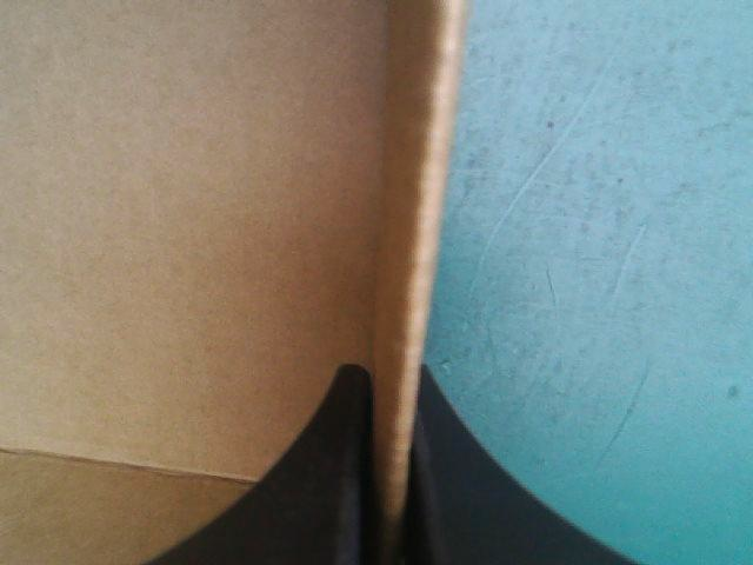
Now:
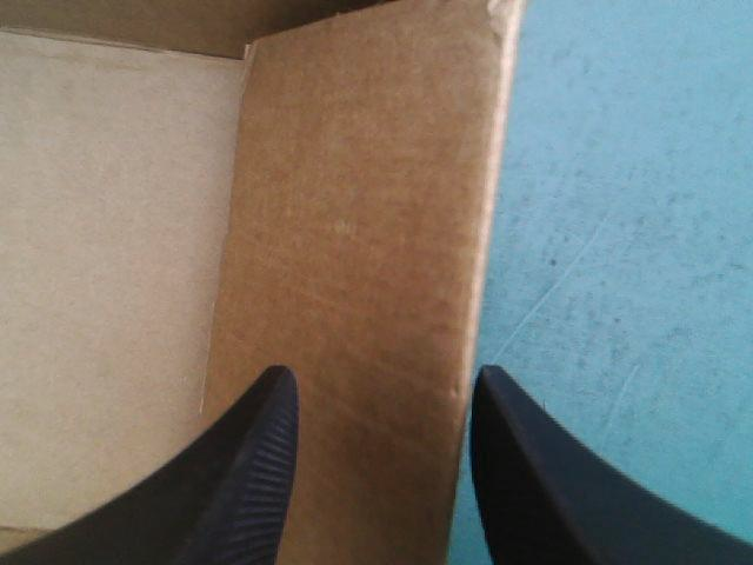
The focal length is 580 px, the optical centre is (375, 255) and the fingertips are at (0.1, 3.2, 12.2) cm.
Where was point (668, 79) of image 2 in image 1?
out of view
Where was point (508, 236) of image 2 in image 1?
[502, 100]
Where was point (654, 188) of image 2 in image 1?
[652, 37]
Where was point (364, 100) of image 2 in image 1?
out of view
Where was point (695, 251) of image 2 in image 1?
[699, 101]
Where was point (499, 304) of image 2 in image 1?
[496, 173]
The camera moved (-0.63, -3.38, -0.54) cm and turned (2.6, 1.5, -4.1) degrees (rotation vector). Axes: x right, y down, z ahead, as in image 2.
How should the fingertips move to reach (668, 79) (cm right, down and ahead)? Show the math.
Same point in image 1: out of view, so can't triangulate
Depth ≈ 20.5 cm
Right of the camera = (x - centre x) * depth / focal length = (668 - 375) * 20.5 / 580 = 10.4 cm
Down from the camera = (y - centre y) * depth / focal length = (79 - 255) * 20.5 / 580 = -6.2 cm
From the fingertips = (right, down, depth) - fingertips = (10.4, -6.2, 20.5) - (0.1, 3.2, 12.2) = (10.3, -9.4, 8.3) cm
Between the fingers? no
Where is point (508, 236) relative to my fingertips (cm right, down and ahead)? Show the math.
Same point in image 1: (502, 100)
Lens distortion: small
Corrected for the turn = (502, 100) rotated by (-2.6, -1.5, 4.1) degrees = (495, 137)
Disparity in y = 137 - 236 = -99 px
Pixels from centre = 137 - 255 = -118 px
Depth = (focal length * move down - pixels from centre * move ahead) / disparity = (580 * (-3.38) - (-118) * (-0.54)) / (-99) = (-1960.4 - 63.72) / (-99) = -2024.12 / (-99) = 20.4 cm
Right of the camera = (x - centre x) * depth / focal length = (508 - 375) * 20.4 / 580 = 4.7 cm
Down from the camera = (y - centre y) * depth / focal length = (236 - 255) * 20.4 / 580 = -0.7 cm
From the fingertips = (right, down, depth) - fingertips = (4.7, -0.7, 20.4) - (0.1, 3.2, 12.2) = (4.6, -3.9, 8.2) cm
Between the fingers? no
